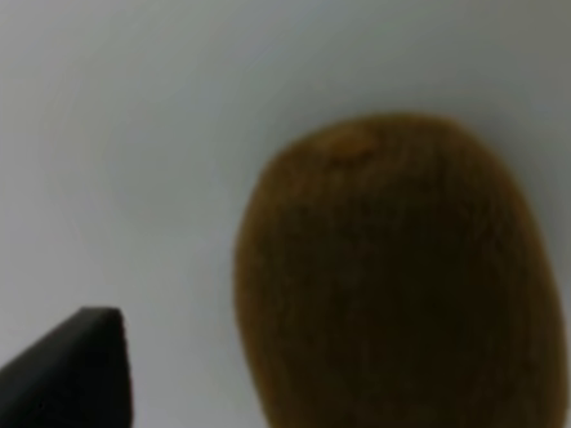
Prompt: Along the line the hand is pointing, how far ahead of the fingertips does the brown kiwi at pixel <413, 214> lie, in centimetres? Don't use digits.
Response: Three centimetres

